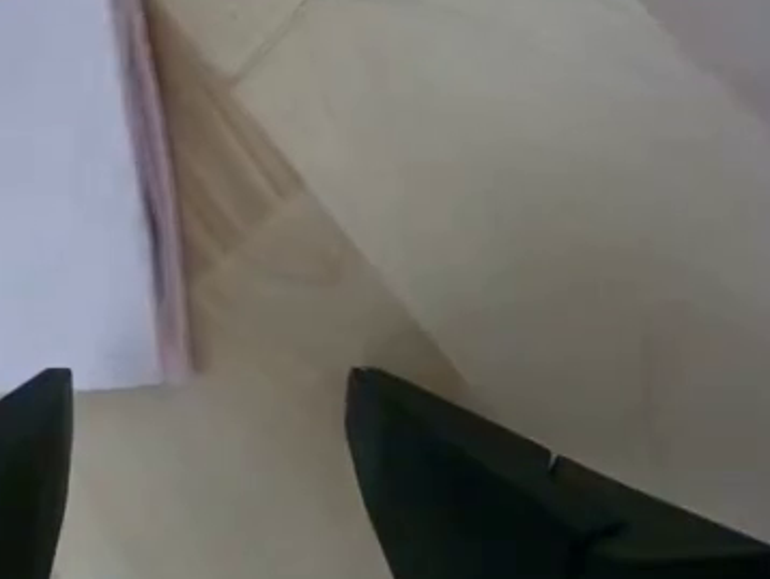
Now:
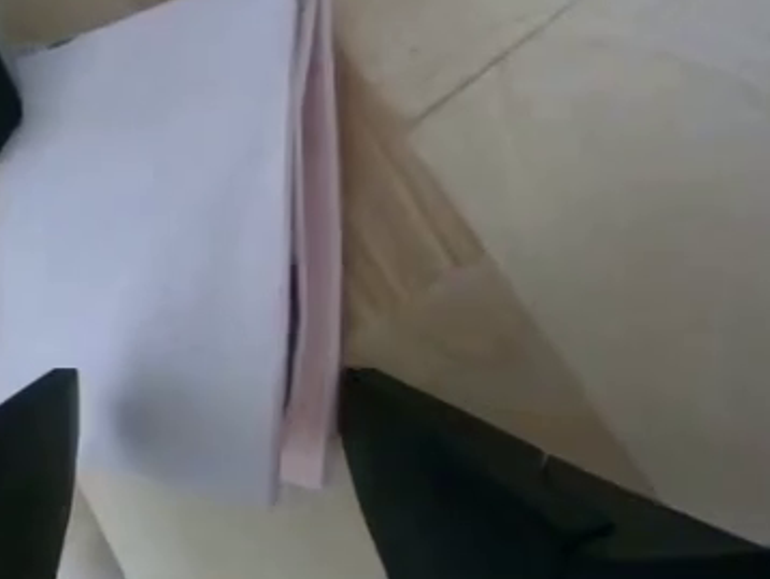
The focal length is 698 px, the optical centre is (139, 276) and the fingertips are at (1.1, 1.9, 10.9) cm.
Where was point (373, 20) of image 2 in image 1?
out of view
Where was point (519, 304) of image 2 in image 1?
[337, 227]
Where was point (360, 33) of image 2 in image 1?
[179, 5]
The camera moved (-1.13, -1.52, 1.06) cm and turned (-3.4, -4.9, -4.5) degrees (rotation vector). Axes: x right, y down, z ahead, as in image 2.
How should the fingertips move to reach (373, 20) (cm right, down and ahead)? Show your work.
Same point in image 1: out of view, so can't triangulate
Depth by eye ≈ 10.2 cm
Right of the camera = (x - centre x) · depth / focal length = (373 - 139) · 10.2 / 698 = 3.4 cm
Down from the camera = (y - centre y) · depth / focal length = (20 - 276) · 10.2 / 698 = -3.7 cm
Offset = (right, down, depth) - fingertips = (3.4, -3.7, 10.2) - (1.1, 1.9, 10.9) = (2.3, -5.6, -0.7) cm
Between the fingers? no
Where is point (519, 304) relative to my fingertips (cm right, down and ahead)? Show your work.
Same point in image 1: (337, 227)
Lens distortion: small
Without the rotation = (337, 227) rotated by (3.4, 4.9, 4.5) degrees = (410, 202)
Parallax in x = 410 - 519 = -109 px
Pixels from centre = 410 - 139 = 271 px
Depth = (focal length · move right - pixels from centre · move ahead) / parallax = (698 · (-1.13) - 271 · 1.06) / (-109) = (-788.74 - 287.26) / (-109) = -1076 / (-109) = 9.9 cm
Right of the camera = (x - centre x) · depth / focal length = (519 - 139) · 9.9 / 698 = 5.4 cm
Down from the camera = (y - centre y) · depth / focal length = (304 - 276) · 9.9 / 698 = 0.4 cm
Offset = (right, down, depth) - fingertips = (5.4, 0.4, 9.9) - (1.1, 1.9, 10.9) = (4.3, -1.5, -1.0) cm
Between the fingers? maybe
